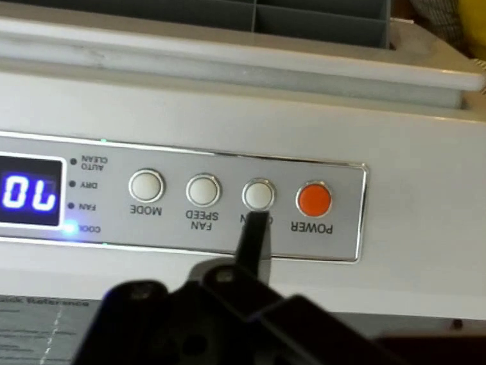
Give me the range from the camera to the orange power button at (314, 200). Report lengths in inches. approx. 9 inches
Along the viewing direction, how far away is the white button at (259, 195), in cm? approx. 22 centimeters
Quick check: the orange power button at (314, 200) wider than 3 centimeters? no
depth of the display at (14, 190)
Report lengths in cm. approx. 21 centimeters
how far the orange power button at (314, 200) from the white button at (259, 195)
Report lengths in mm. approx. 27 millimeters
